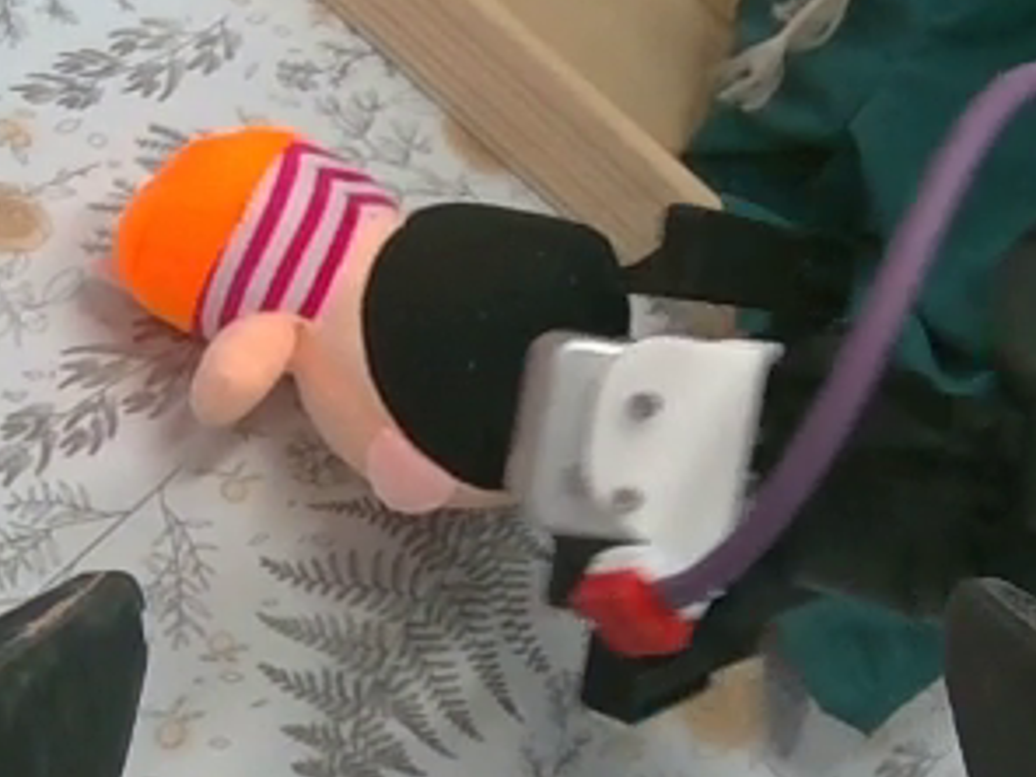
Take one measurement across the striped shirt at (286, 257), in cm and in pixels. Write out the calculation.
Actual size ≈ 3.2 cm
Endpoints: (240, 225), (326, 285)
Size in the image = √((326 − 240)² + (285 − 225)²) = 105 px
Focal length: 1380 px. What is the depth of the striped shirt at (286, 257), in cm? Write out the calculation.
Depth = focal length × actual size / size in the image = 1380 × 3.2 / 105 = 42.1 cm
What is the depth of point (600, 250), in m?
0.455
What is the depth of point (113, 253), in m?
0.480
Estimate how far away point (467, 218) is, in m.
0.447
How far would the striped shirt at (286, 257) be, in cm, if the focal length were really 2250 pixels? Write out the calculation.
Depth = focal length × actual size / size in the image = 2250 × 3.2 / 105 = 68.6 cm
